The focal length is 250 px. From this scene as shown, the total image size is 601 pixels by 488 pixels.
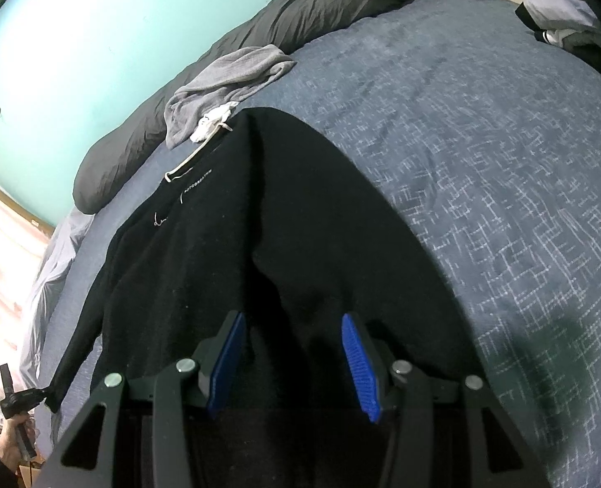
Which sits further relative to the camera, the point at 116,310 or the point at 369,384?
the point at 116,310

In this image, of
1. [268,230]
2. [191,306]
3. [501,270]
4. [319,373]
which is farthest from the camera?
[268,230]

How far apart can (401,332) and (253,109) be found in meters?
0.364

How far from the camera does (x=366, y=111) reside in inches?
10.03

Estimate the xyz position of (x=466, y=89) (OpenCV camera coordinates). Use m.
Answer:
(0.181, -0.169, 0.192)

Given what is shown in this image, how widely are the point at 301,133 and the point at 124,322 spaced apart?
0.300 metres

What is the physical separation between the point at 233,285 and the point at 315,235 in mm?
69

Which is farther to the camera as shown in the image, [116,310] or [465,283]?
[116,310]

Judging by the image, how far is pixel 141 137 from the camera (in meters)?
0.763

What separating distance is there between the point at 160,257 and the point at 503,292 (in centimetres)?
32.2

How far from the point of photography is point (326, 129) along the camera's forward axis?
0.895 feet

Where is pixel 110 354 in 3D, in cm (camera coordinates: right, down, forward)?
(-22.4, 12.8, 21.5)

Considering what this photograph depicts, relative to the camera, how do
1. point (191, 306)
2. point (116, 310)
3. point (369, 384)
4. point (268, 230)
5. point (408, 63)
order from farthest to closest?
point (408, 63) → point (116, 310) → point (268, 230) → point (191, 306) → point (369, 384)

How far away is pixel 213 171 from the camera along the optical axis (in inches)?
11.19

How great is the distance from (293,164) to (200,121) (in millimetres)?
514

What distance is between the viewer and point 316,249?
7.08 inches

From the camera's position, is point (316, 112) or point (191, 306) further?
point (316, 112)

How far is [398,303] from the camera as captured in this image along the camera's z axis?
5.43 inches

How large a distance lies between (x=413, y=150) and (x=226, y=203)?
0.564ft

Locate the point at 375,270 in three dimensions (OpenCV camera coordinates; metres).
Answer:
(0.048, 0.017, 0.157)

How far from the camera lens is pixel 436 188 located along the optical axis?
164 mm

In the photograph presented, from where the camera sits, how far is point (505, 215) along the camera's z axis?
0.397 feet

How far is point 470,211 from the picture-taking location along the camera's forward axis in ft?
0.459
